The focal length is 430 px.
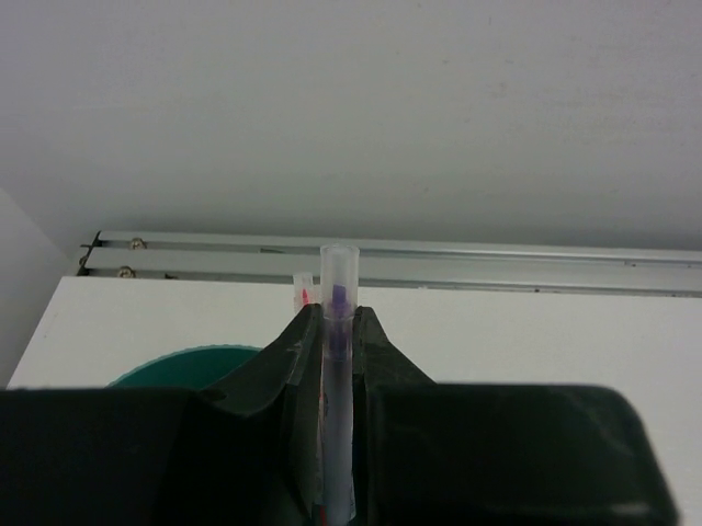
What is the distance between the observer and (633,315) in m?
0.302

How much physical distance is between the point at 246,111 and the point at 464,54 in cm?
14.8

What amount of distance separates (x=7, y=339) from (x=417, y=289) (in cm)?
36.4

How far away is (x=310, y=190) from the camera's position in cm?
35.1

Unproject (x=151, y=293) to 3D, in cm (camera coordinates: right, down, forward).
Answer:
(-15.3, 1.9, 32.3)

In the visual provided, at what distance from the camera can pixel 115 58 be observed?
27.1 centimetres

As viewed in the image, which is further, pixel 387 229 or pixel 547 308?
pixel 387 229

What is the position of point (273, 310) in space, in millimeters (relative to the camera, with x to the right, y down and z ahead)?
(-58, 31, 312)

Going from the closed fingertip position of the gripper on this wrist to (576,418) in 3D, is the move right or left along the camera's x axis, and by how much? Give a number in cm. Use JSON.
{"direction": "right", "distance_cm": 2.3}

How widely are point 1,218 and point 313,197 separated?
27.5cm

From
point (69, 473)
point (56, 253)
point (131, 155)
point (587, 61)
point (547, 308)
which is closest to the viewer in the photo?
point (69, 473)

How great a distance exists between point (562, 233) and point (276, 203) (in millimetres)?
248

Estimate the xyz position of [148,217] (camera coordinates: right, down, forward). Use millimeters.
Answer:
(-186, -46, 387)

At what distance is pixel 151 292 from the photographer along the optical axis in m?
0.324

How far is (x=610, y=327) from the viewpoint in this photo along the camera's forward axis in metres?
0.297

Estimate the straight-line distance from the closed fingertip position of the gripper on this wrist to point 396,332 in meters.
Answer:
0.157

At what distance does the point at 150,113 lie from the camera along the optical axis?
0.992 feet

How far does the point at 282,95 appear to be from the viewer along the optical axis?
0.286 m

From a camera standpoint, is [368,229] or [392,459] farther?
[368,229]

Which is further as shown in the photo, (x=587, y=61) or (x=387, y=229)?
(x=387, y=229)

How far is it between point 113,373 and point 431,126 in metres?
0.276

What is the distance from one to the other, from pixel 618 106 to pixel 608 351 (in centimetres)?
16.2

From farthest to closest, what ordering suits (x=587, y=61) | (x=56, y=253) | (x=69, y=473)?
(x=56, y=253) > (x=587, y=61) > (x=69, y=473)

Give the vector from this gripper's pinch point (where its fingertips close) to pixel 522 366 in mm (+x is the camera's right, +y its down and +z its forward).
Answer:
(118, 49, 134)

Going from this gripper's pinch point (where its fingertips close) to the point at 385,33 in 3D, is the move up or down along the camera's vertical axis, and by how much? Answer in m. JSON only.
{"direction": "up", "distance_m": 0.154}

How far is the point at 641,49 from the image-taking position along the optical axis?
0.247 meters

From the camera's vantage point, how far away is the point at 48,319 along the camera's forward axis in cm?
31.2
